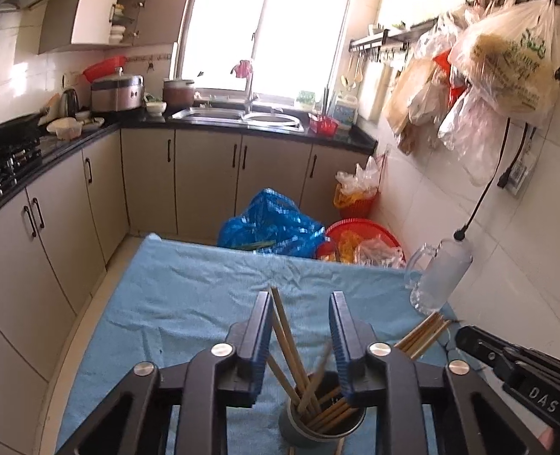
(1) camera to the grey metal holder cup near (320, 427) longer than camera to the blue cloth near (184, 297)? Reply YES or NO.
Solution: NO
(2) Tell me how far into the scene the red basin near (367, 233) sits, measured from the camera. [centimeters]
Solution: 95.6 cm
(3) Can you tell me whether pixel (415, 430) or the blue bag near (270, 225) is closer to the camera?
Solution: pixel (415, 430)
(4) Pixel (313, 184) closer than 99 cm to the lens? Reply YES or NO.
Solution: NO
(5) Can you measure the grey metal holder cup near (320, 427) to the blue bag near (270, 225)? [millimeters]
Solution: 703 mm
